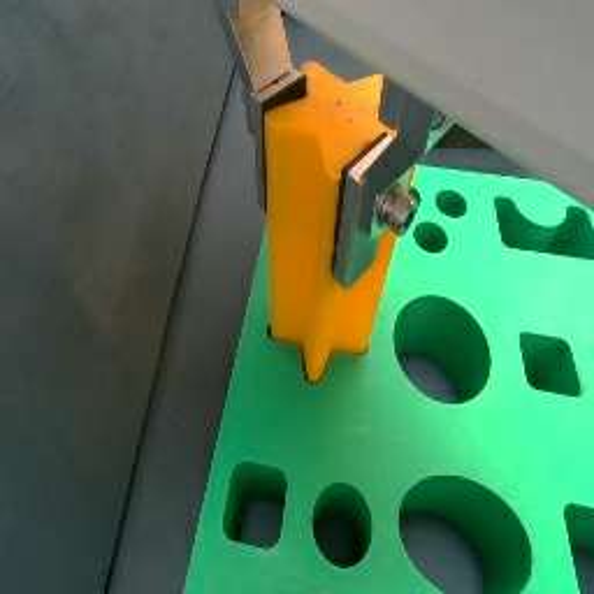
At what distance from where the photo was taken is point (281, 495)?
18.1 centimetres

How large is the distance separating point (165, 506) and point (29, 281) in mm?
122

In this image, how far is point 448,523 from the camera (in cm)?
19.7

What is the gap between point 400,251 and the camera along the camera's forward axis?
23.1 centimetres

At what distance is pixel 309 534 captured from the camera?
0.16 m

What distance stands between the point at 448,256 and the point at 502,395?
72 mm

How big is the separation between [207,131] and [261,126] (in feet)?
0.82

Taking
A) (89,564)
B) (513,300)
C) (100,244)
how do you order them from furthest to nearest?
1. (100,244)
2. (513,300)
3. (89,564)

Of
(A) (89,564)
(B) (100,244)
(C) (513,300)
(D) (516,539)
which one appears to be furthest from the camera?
(B) (100,244)

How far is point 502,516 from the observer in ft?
0.55

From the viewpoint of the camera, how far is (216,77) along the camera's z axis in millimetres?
394

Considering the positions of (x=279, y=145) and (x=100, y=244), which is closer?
(x=279, y=145)

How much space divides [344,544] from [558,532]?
9.6 centimetres

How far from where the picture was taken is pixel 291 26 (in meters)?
0.49

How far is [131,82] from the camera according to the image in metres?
0.30

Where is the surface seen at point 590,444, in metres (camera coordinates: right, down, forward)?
(0.144, 0.052, 0.173)

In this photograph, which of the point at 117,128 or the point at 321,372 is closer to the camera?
the point at 321,372

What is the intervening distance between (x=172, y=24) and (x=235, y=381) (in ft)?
1.00

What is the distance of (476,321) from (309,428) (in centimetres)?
10.8

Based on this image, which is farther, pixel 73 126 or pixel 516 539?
pixel 73 126

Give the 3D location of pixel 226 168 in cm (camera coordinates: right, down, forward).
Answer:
(-6.2, -9.6, 35.2)

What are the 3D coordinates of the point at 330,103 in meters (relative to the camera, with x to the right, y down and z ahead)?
(0.015, -0.055, 0.134)

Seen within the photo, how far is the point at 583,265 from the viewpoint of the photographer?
224mm
